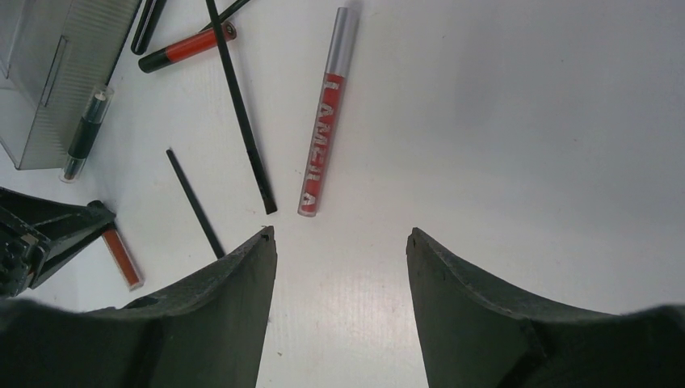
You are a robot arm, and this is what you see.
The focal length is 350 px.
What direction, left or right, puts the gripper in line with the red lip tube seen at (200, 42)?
left
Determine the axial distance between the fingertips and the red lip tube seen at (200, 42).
17.9 centimetres
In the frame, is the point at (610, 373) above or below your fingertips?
below
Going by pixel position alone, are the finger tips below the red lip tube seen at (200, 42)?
yes
